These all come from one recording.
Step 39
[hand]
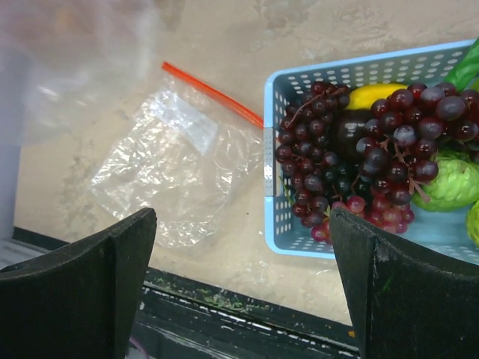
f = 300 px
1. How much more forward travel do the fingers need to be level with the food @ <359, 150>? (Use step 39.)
In the gripper's forward direction, the gap from the tips to the food @ <359, 150> measures 5.2 inches.
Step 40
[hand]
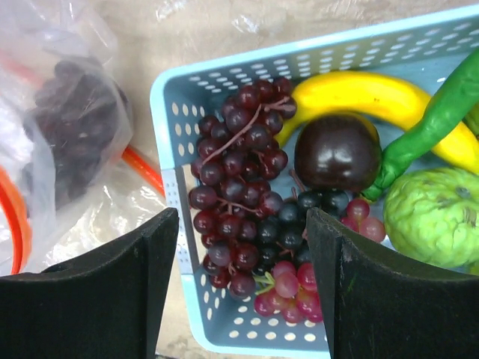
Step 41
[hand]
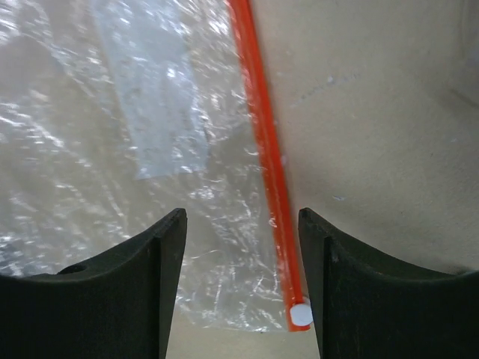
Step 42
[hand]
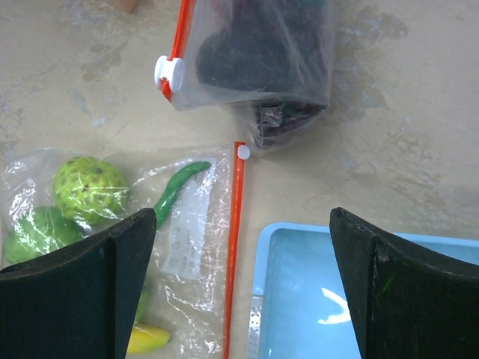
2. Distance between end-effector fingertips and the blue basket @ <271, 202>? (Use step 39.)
The distance separating the blue basket @ <271, 202> from the fingertips is 7.4 inches.
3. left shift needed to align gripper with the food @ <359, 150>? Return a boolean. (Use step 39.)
False
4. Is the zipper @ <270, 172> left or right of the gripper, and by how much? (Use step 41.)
With respect to the gripper tips, the lateral displacement of the zipper @ <270, 172> is 0.6 inches right.
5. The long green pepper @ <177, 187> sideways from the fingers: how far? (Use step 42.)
The horizontal offset in the image from the tool tip to the long green pepper @ <177, 187> is 3.0 inches left.
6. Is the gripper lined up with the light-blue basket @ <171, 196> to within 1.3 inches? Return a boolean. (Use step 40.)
False
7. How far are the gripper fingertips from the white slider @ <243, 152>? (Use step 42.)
Distance from the fingertips to the white slider @ <243, 152>: 7.9 inches.
